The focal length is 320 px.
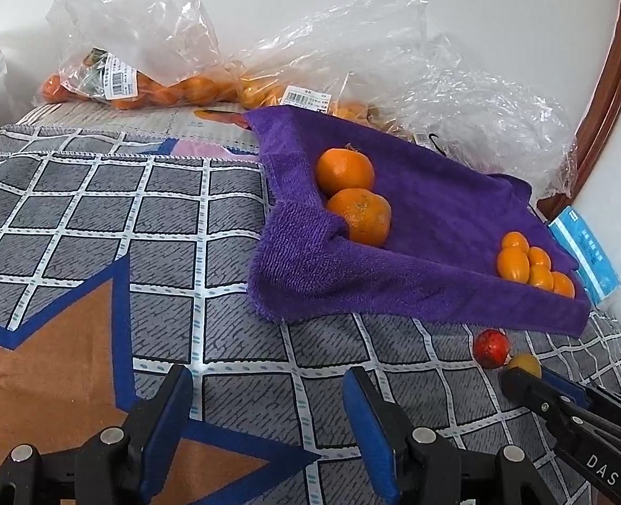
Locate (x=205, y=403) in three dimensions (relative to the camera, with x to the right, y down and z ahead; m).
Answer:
(-0.038, 0.056, 0.106)

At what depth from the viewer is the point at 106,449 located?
0.056m

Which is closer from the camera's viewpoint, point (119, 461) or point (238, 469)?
point (119, 461)

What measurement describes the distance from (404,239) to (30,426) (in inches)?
9.77

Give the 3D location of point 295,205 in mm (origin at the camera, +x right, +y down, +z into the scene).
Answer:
(-6, -20, 139)

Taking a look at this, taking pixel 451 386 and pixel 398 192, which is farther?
pixel 398 192

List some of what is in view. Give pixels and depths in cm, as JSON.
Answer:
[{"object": "yellow-green fruit", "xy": [524, 362], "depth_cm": 16.3}, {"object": "red fruit", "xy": [490, 349], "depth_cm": 16.8}, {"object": "purple towel tray", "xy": [406, 288], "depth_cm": 16.1}, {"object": "checked cloth", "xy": [63, 251], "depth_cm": 13.2}]

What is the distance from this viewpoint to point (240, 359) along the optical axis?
0.124m

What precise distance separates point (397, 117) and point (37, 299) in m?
0.399

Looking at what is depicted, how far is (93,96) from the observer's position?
248mm

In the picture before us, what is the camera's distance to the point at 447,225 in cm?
28.3

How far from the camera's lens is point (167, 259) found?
15.2 cm

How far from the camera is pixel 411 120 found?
365mm

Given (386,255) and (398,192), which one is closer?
(386,255)

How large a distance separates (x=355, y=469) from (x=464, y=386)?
0.291ft

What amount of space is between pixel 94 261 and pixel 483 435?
222mm

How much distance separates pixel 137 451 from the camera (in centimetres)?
5.9

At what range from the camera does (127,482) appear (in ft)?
0.169
